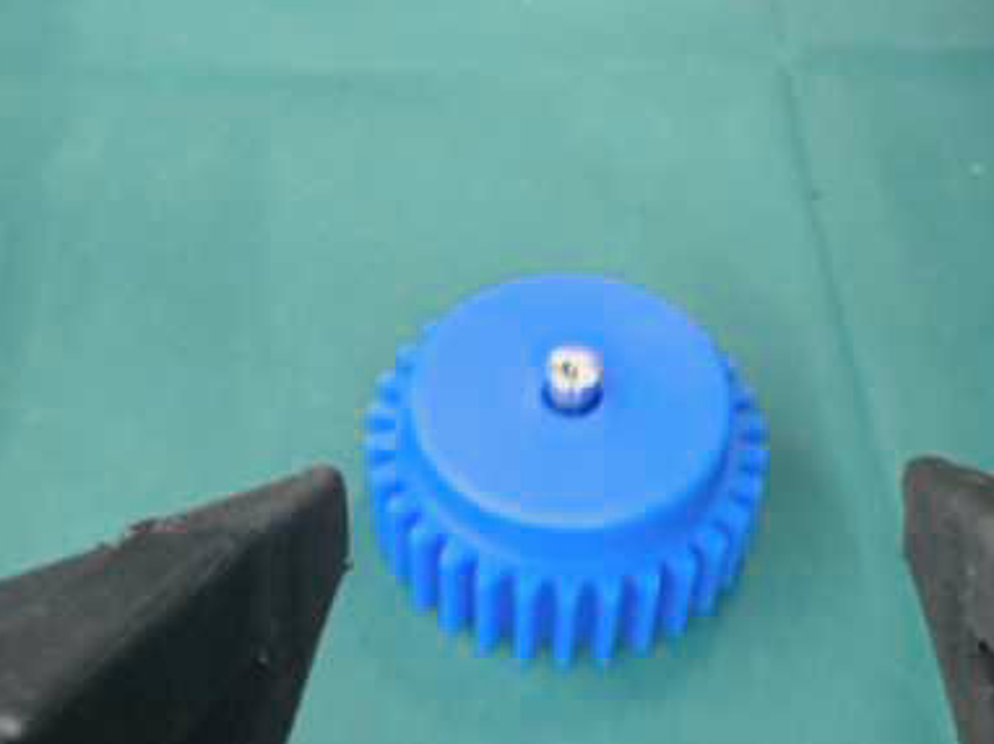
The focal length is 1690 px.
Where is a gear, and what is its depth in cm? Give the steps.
Pixel: (565, 469)
Opposite edges: (368, 468), (766, 468)
Apparent span = 766 - 368 = 398 px
Actual span ≈ 8.8 cm
Distance from the camera = focal length * actual span / apparent span = 1690 * 8.8 / 398 = 37.4 cm
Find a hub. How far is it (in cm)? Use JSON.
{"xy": [571, 378], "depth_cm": 36.4}
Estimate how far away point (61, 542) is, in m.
0.38
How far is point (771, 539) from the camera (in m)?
0.40
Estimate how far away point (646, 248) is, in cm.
44.7
